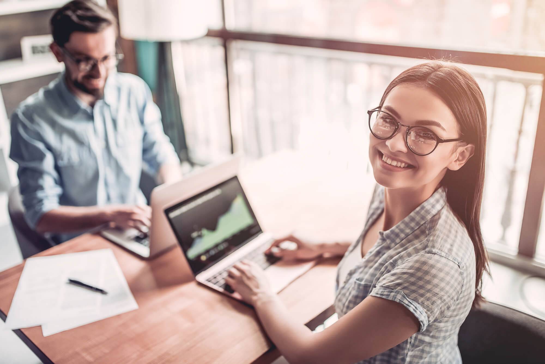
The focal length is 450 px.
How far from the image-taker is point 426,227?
1073 millimetres

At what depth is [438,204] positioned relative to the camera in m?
1.09

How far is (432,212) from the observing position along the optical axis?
1.08m

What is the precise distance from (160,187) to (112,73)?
949mm

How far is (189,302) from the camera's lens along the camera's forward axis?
1.31m

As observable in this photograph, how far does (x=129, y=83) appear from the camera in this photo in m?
2.16

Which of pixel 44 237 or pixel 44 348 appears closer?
pixel 44 348

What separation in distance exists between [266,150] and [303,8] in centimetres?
108

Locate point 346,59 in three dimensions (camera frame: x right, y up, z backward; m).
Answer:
(0.48, 0.80, -2.95)

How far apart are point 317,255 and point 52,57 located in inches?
97.1

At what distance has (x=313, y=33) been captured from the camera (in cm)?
328

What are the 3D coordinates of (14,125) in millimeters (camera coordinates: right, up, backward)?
(-1039, 226, -1822)

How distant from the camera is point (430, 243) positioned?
3.32ft

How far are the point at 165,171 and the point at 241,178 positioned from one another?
402 mm

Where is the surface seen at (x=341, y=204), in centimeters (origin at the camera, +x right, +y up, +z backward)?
(28, -9, -182)

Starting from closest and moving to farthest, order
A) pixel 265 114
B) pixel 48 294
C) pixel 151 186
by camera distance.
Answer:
pixel 48 294
pixel 151 186
pixel 265 114

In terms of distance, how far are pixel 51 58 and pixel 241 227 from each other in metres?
2.20

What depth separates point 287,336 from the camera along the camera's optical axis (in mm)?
1117

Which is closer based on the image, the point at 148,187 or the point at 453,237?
the point at 453,237

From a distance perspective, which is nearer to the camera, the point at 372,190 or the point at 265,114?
the point at 372,190

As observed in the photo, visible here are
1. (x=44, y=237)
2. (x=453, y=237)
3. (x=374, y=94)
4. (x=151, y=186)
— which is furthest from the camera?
(x=374, y=94)

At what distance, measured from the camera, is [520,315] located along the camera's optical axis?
1122 millimetres

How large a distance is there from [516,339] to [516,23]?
5.74 feet
